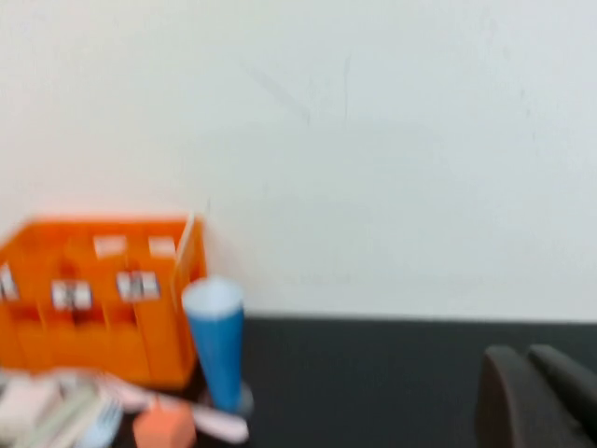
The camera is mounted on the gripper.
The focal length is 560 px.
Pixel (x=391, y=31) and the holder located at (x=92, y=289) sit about 37.0 centimetres from each other.
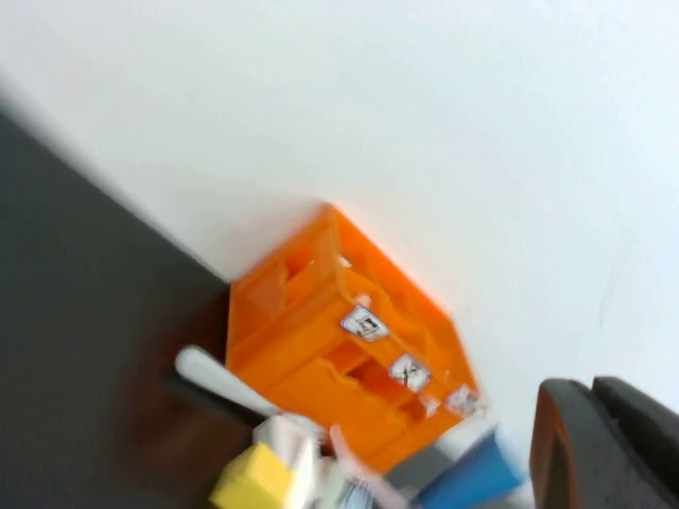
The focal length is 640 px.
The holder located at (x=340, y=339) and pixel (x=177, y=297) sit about 16.0 centimetres from each other.
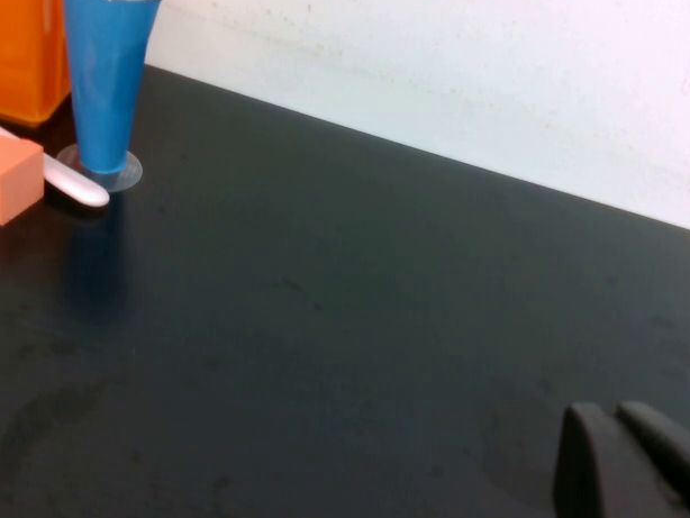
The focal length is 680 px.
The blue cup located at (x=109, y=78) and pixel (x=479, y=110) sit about 30.7 centimetres from each other.
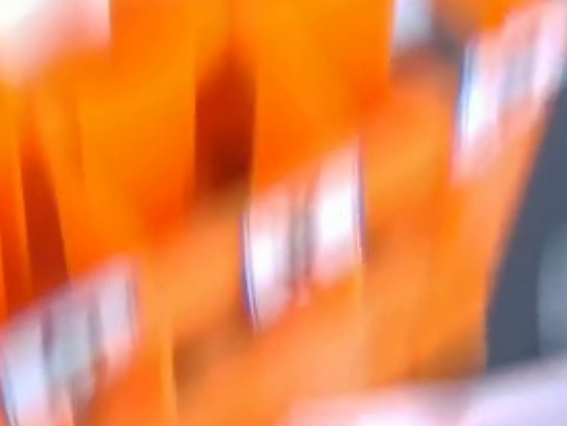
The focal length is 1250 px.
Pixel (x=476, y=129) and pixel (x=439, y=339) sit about 10.1 centimetres from each other.
